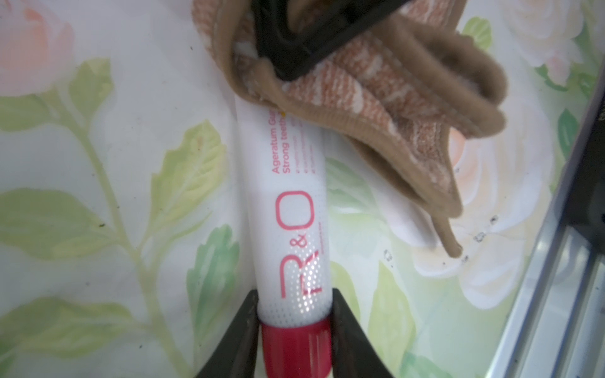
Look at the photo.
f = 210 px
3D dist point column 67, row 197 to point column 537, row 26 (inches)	11.7
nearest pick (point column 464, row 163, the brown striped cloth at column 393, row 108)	brown striped cloth at column 393, row 108
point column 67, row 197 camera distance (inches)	3.5
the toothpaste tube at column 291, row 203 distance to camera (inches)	3.2
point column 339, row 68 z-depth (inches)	2.7
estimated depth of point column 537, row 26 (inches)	6.0
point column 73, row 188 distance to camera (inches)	3.5
